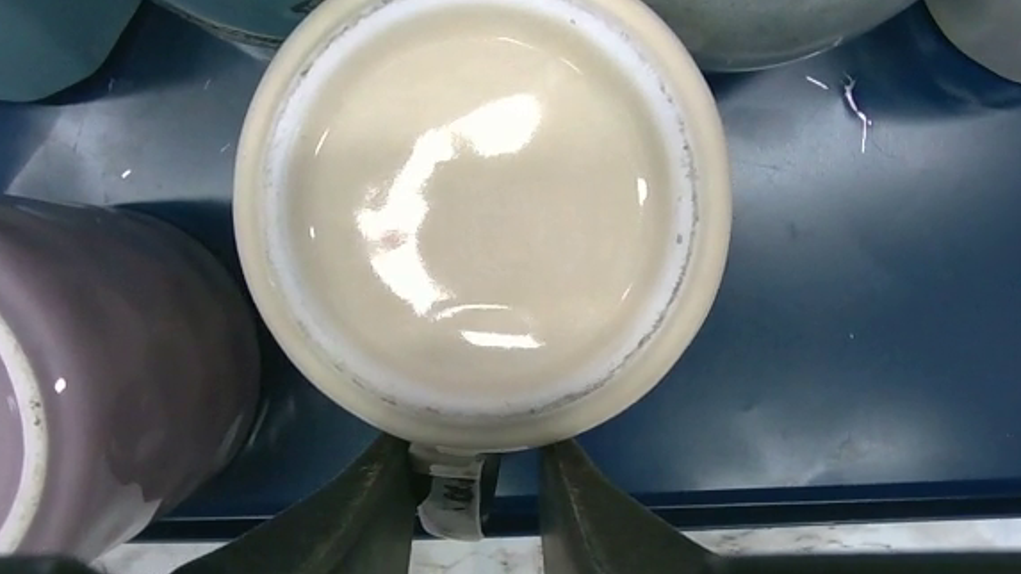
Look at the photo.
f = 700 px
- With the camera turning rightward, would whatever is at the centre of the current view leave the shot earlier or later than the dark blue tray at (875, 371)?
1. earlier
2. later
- 1. earlier
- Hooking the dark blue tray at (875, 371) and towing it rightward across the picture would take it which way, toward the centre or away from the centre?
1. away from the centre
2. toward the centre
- 1. away from the centre
